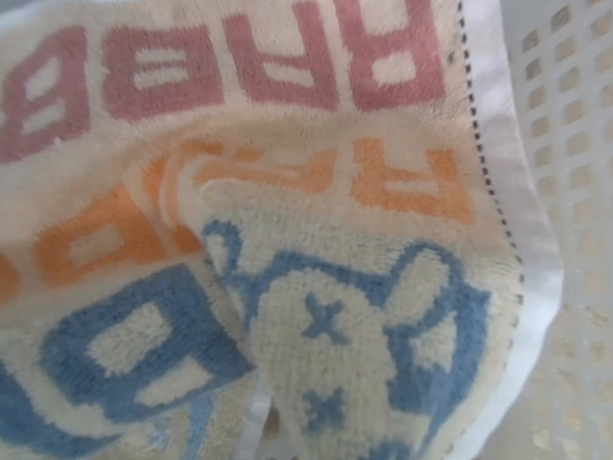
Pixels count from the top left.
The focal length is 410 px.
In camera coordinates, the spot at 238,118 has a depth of 13.5 centimetres.
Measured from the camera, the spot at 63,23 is 14.4 centimetres away.
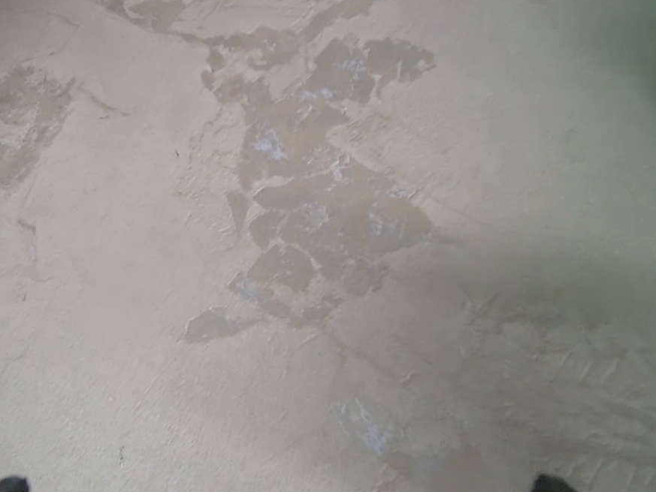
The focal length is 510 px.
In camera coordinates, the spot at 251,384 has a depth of 21.0 centimetres.
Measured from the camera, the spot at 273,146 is 25.2 centimetres away.
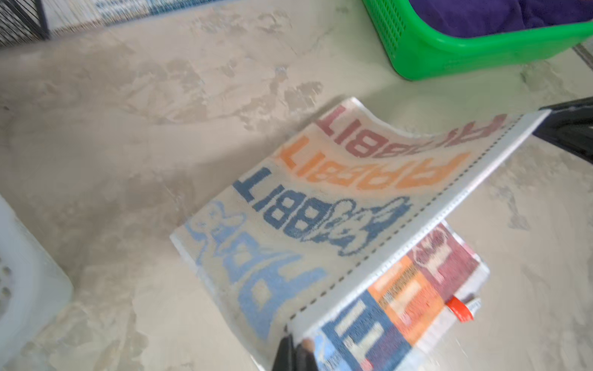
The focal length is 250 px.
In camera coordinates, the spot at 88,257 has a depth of 25.8 centimetres.
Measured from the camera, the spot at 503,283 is 30.1 centimetres away.
